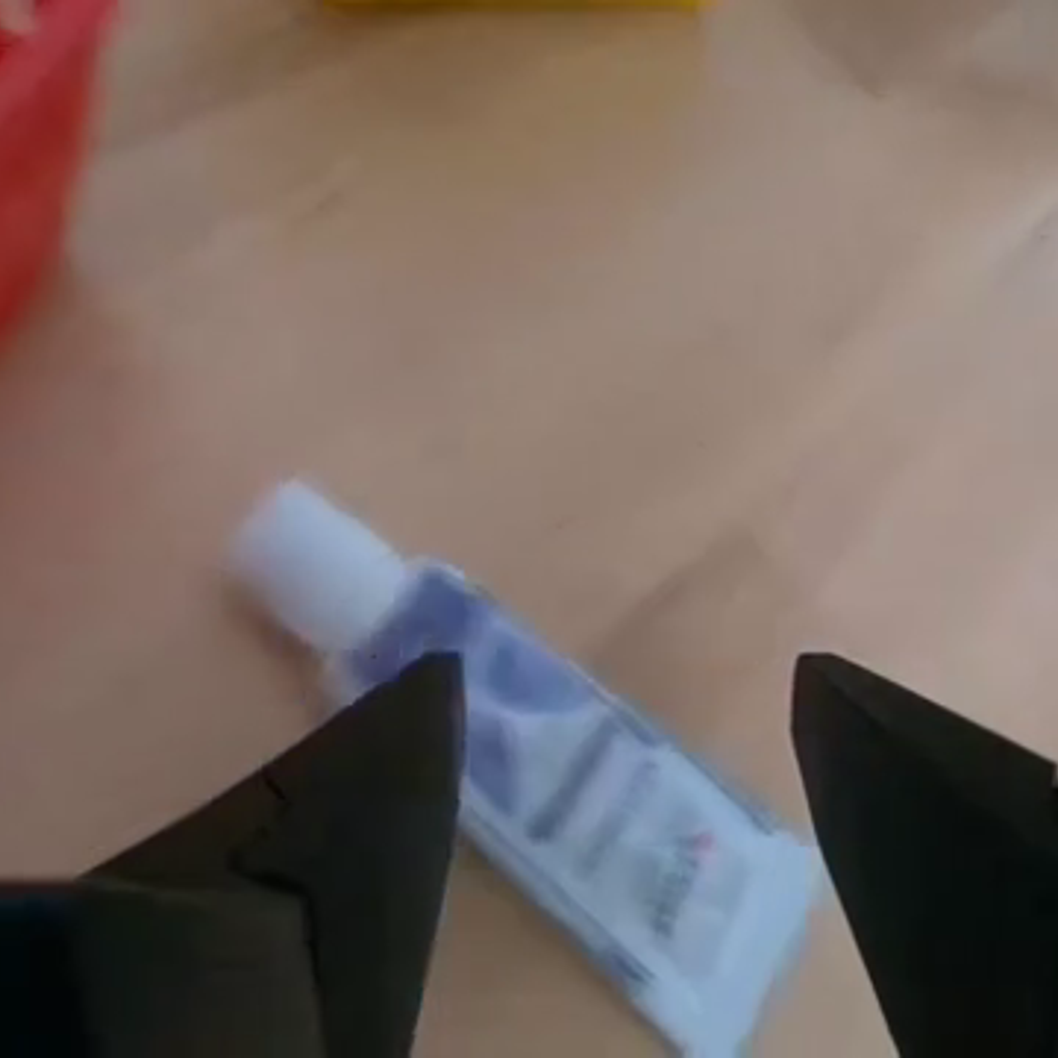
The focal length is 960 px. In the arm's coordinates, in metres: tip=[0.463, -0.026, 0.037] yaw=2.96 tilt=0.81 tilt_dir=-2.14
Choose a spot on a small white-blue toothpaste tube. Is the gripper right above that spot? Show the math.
Small white-blue toothpaste tube: pixel (571, 809)
Going straight down, the gripper lands at: (574, 733)
Error right in the image: about 0.000 m
Error up in the image: about -0.010 m
Image right, in the arm's axes = (cos(yaw), sin(yaw)) = (cos(2.96), sin(2.96)) = (-0.984, 0.181)
Image up, in the arm's axes = (-sin(yaw), cos(yaw)) = (-0.181, -0.984)
Move = error right * image right + error up * image up = 0.000 * (-0.984, 0.181) + (-0.010) * (-0.181, -0.984) = (0.002, 0.010) m
Target = tip + move = (0.463, -0.026) + (0.002, 0.010) = (0.465, -0.016) m
Distance to move = sqrt(0.002^2 + 0.010^2) = 0.010 m
Lined up (within 0.02 m)? 0.010 < 0.02, so yes
